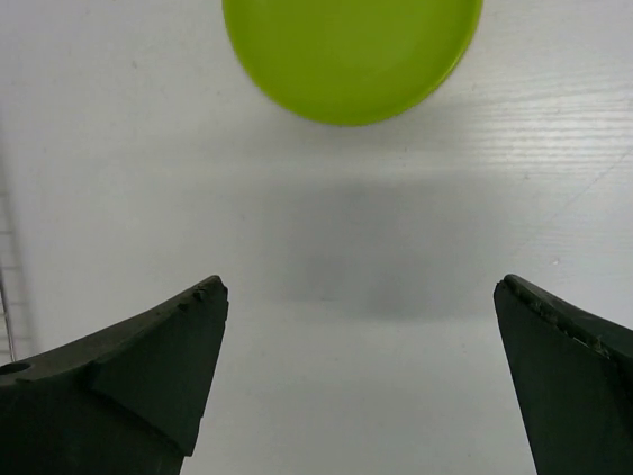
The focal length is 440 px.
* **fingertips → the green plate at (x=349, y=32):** 6.9 in.
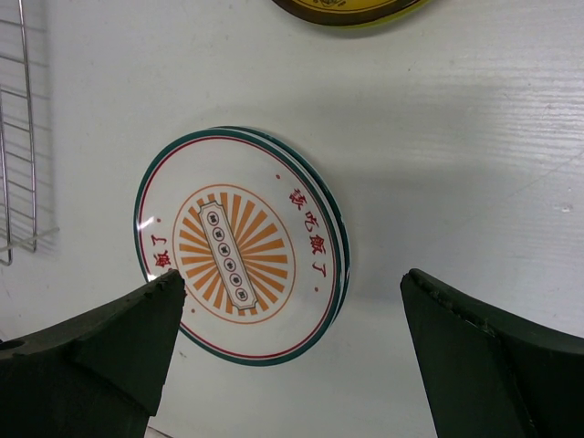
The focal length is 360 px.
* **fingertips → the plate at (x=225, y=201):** 5.1 in.
